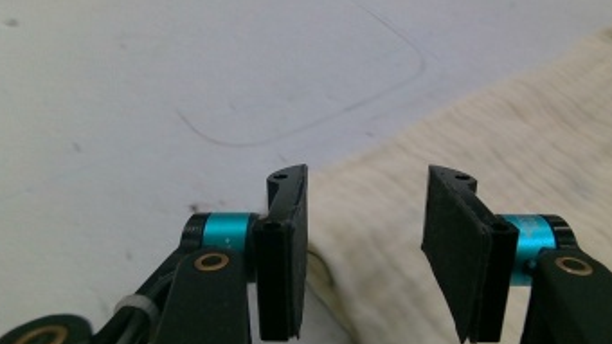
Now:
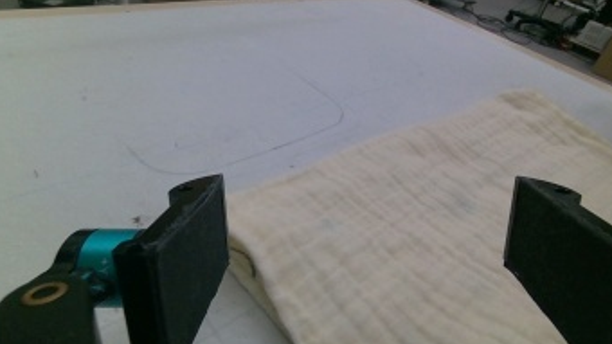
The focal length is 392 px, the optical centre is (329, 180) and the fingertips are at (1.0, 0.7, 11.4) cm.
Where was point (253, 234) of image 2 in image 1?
[328, 234]
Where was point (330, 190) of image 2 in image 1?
[416, 170]
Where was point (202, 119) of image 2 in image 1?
[260, 72]
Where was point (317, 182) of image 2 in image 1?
[400, 161]
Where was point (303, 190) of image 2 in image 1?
[383, 171]
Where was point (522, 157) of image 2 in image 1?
out of view
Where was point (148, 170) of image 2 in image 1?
[202, 141]
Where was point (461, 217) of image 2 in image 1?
[577, 204]
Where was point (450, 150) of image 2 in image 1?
[558, 111]
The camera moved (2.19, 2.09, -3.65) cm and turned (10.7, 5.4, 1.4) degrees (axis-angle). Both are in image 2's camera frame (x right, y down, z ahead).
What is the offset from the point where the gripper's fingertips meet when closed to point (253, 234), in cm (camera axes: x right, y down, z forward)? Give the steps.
Match in image 1: (328, 234)
Lens distortion: small
Corrected for the turn = (328, 234) rotated by (-10.7, -5.4, -1.4) degrees = (292, 312)
Shift in y = 312 - 234 = 78 px
Pixels from centre = 312 - 180 = 132 px
Depth = (focal length · move down - pixels from centre · move ahead) / shift = (392 · 2.09 - 132 · (-3.65)) / 78 = (819.28 - (-481.8)) / 78 = 1301.08 / 78 = 16.7 cm
Right of the camera = (x - centre x) · depth / focal length = (253 - 329) · 16.7 / 392 = -3.2 cm
Down from the camera = (y - centre y) · depth / focal length = (234 - 180) · 16.7 / 392 = 2.3 cm
From the fingertips = (right, down, depth) - fingertips = (-3.2, 2.3, 16.7) - (1.0, 0.7, 11.4) = (-4.2, 1.6, 5.3) cm
Is that point where the fingertips would close? no
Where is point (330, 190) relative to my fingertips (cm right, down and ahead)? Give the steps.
Match in image 1: (416, 170)
Lens distortion: small
Corrected for the turn = (416, 170) rotated by (-10.7, -5.4, -1.4) degrees = (379, 242)
Shift in y = 242 - 190 = 52 px
Pixels from centre = 242 - 180 = 62 px
Depth = (focal length · move down - pixels from centre · move ahead) / shift = (392 · 2.09 - 62 · (-3.65)) / 52 = (819.28 - (-226.3)) / 52 = 1045.58 / 52 = 20.1 cm
Right of the camera = (x - centre x) · depth / focal length = (330 - 329) · 20.1 / 392 = 0.1 cm
Down from the camera = (y - centre y) · depth / focal length = (190 - 180) · 20.1 / 392 = 0.5 cm
From the fingertips = (right, down, depth) - fingertips = (0.1, 0.5, 20.1) - (1.0, 0.7, 11.4) = (-0.9, -0.2, 8.7) cm
Is that point where the fingertips would close? no
